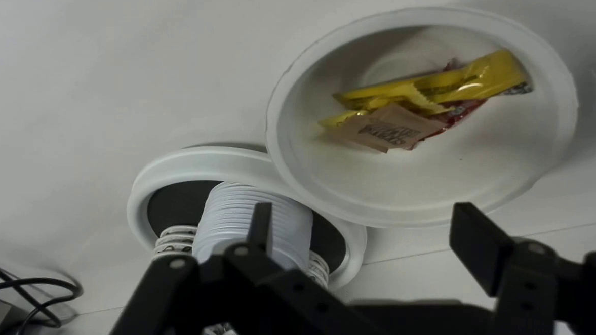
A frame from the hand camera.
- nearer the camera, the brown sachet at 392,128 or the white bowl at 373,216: the brown sachet
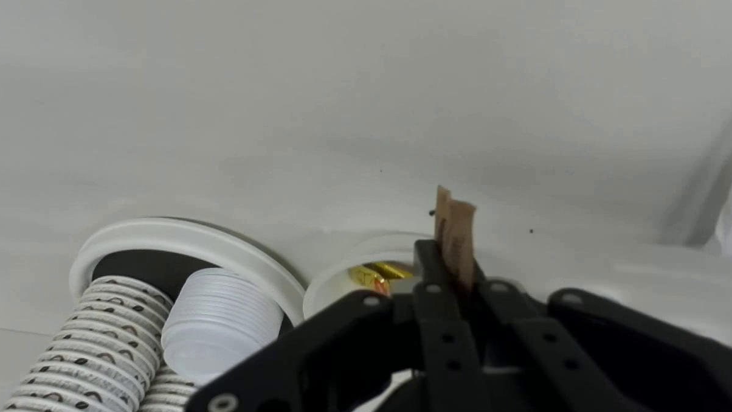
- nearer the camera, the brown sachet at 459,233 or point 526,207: the brown sachet at 459,233
